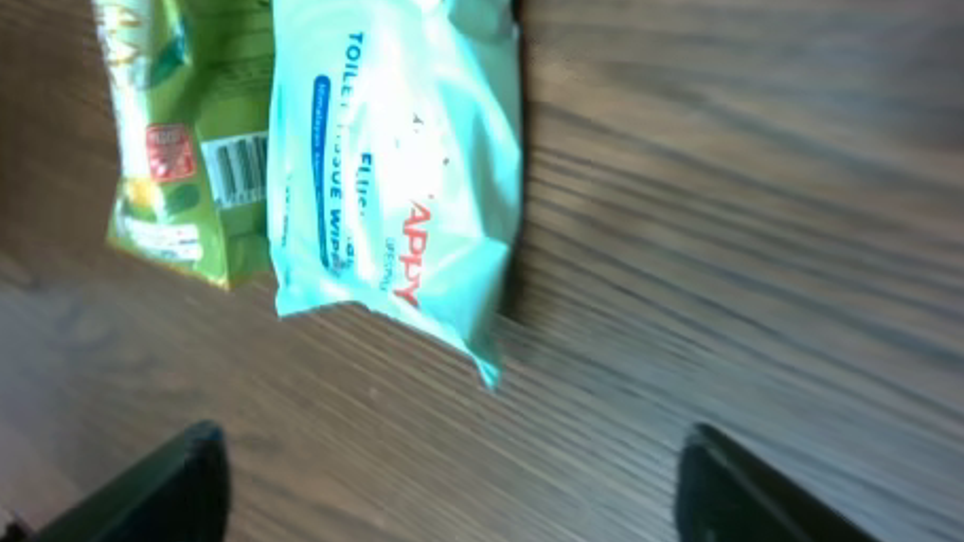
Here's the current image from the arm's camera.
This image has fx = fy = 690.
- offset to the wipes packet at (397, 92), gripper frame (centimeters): 1.2 to the left / 3.0 up / 8.2 forward
